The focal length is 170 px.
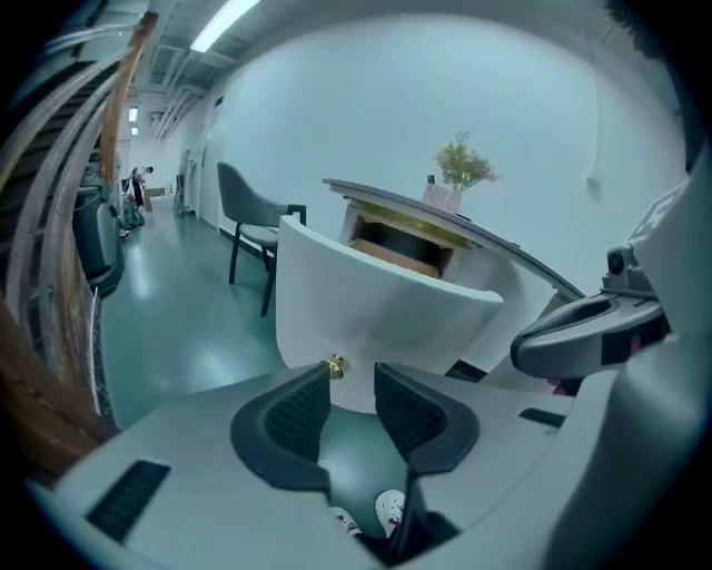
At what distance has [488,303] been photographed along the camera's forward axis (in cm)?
12.2

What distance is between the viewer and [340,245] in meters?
0.132

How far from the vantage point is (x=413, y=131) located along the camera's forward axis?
651 mm

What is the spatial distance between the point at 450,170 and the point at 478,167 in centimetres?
11.4

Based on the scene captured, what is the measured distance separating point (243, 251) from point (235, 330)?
3.671ft

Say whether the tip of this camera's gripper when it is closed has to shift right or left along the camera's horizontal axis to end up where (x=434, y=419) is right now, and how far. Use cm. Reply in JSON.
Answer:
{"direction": "right", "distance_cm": 2.3}

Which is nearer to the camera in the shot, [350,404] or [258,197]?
[350,404]

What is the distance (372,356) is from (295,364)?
125 millimetres

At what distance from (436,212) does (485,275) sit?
691 mm

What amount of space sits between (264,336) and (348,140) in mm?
1209

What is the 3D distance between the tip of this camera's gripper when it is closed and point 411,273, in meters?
0.068

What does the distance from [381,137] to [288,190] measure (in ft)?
2.435

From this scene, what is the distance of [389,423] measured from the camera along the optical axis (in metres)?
0.081

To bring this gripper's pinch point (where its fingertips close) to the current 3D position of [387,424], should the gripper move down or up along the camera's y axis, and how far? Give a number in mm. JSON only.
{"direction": "down", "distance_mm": 33}

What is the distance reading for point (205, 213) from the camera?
6.640 feet

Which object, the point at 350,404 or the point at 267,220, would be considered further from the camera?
the point at 267,220

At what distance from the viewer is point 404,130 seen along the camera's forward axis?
66.7 cm

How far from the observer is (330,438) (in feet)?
1.774

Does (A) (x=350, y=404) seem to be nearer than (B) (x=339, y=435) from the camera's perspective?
Yes

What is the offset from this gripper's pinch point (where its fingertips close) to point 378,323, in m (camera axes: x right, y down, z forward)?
(0.012, -0.019, 0.024)

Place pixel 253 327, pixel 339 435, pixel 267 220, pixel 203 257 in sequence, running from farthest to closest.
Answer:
pixel 203 257 > pixel 253 327 > pixel 267 220 > pixel 339 435

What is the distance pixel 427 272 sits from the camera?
0.407 meters

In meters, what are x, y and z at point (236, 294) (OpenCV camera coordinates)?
(-0.817, 0.088, 1.028)

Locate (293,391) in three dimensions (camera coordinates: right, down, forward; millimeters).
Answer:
(-27, 49, 65)

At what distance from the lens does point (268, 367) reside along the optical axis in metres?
0.687

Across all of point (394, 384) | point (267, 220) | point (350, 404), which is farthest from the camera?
point (267, 220)

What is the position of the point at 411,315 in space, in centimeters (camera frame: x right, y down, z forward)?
(4.4, 2.6, 12.4)
